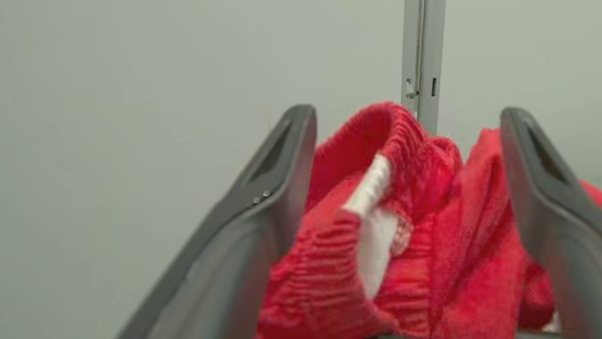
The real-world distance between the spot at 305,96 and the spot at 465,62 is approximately 339 mm.
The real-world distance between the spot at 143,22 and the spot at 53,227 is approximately 330 mm.
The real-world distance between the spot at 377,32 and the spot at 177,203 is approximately 445 mm.
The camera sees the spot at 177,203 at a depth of 812 mm.
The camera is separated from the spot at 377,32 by 815 mm.
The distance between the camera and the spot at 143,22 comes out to 703 mm.
